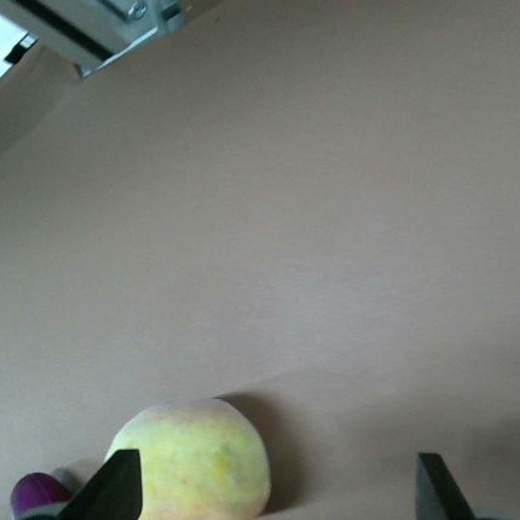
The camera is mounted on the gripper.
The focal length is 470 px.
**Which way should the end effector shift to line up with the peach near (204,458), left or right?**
Left

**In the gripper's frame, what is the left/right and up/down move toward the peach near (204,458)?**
Left by 3.9 cm; down by 2.4 cm

